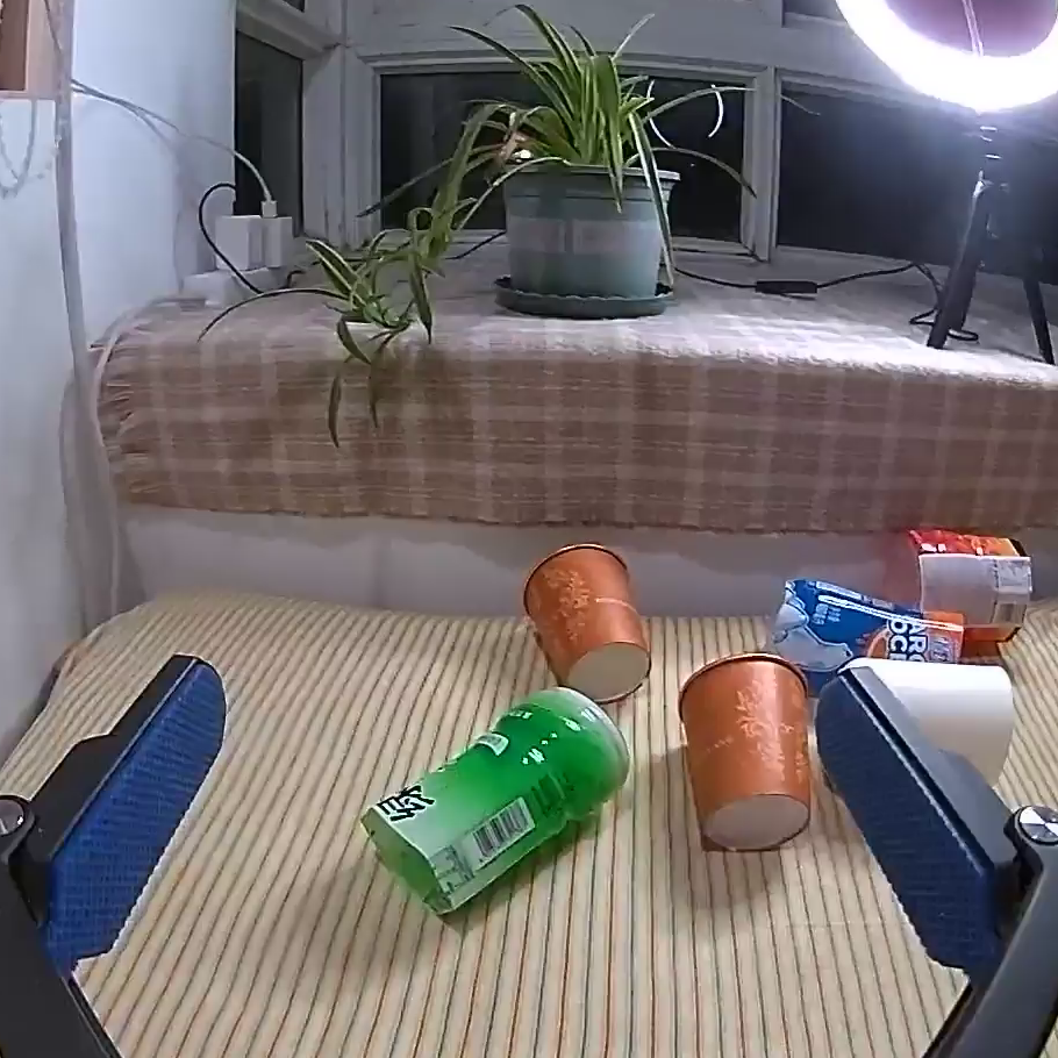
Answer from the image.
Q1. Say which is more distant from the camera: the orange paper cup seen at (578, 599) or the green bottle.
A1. The orange paper cup

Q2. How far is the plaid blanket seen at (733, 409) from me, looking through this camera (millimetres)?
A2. 461 mm

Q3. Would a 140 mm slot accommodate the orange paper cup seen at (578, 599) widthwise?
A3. Yes

